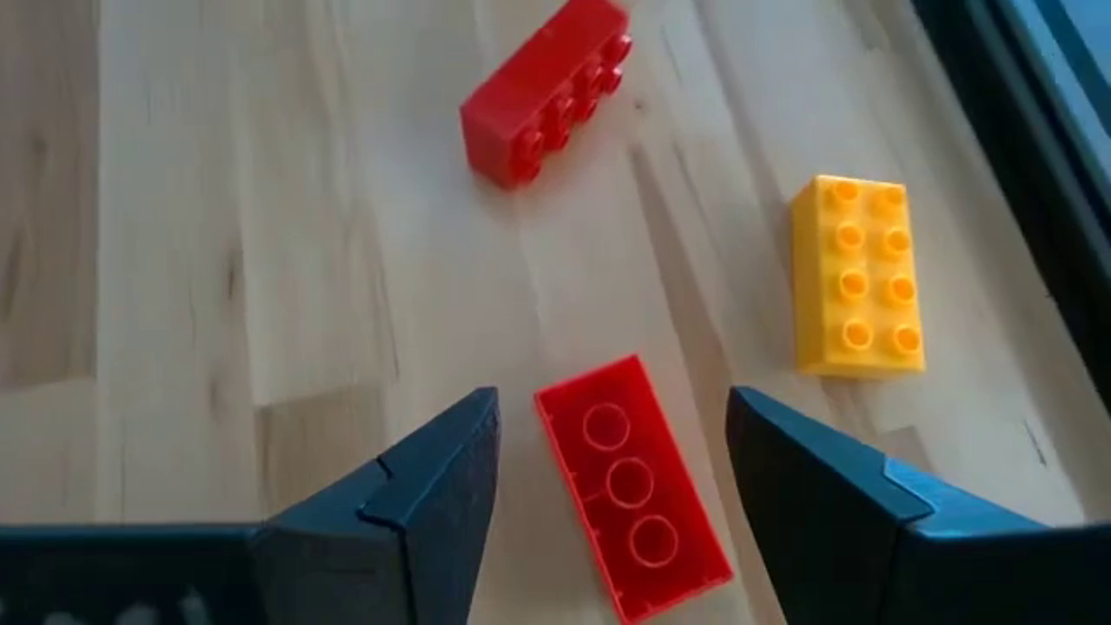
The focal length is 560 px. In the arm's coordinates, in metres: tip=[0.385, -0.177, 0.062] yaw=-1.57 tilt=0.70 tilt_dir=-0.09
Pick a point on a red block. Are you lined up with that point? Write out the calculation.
Red block: pixel (634, 490)
Going straight down, the gripper lands at: (590, 440)
Gap right in the picture ≈ 0.012 m
Gap up in the picture ≈ -0.013 m
Picture right, in the arm's axes = (cos(yaw), sin(yaw)) = (cos(-1.57), sin(-1.57)) = (0.001, -1.000)
Picture up, in the arm's axes = (-sin(yaw), cos(yaw)) = (1.000, 0.001)
Move = gap right × picture right + gap up × picture up = 0.012 × (0.001, -1.000) + (-0.013) × (1.000, 0.001) = (-0.013, -0.012) m
Target = tip + move = (0.385, -0.177) + (-0.013, -0.012) = (0.372, -0.189) m
Distance to move = √((-0.013)² + (-0.012)²) = 0.018 m
Lined up (within 0.02 m)? 0.018 < 0.02, so yes
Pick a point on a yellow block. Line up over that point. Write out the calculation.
Yellow block: pixel (854, 275)
Going straight down, the gripper lands at: (590, 440)
Gap right in the picture ≈ 0.083 m
Gap up in the picture ≈ 0.052 m
Picture right, in the arm's axes = (cos(yaw), sin(yaw)) = (cos(-1.57), sin(-1.57)) = (0.001, -1.000)
Picture up, in the arm's axes = (-sin(yaw), cos(yaw)) = (1.000, 0.001)
Move = gap right × picture right + gap up × picture up = 0.083 × (0.001, -1.000) + 0.052 × (1.000, 0.001) = (0.052, -0.083) m
Target = tip + move = (0.385, -0.177) + (0.052, -0.083) = (0.437, -0.260) m
Distance to move = √(0.052² + (-0.083)²) = 0.098 m
Lined up before moving (within 0.02 m)? 0.098 ≥ 0.02, so no
